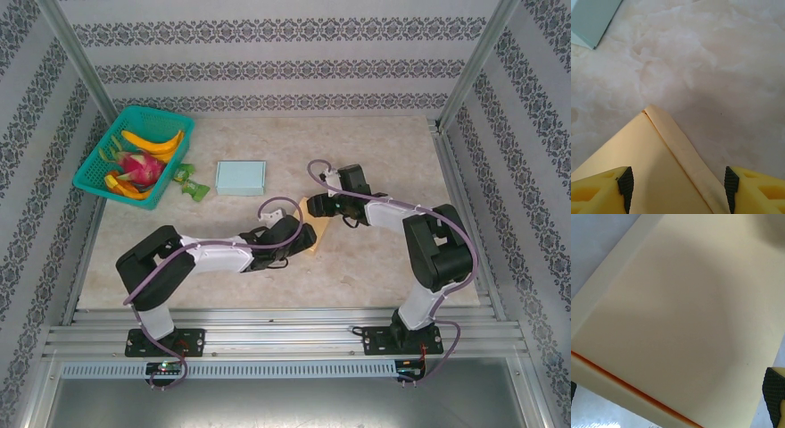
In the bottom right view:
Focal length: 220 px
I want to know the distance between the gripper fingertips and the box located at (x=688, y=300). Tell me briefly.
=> Measured at the fingertips, my distance to the box located at (x=688, y=300) is 3.4 cm.
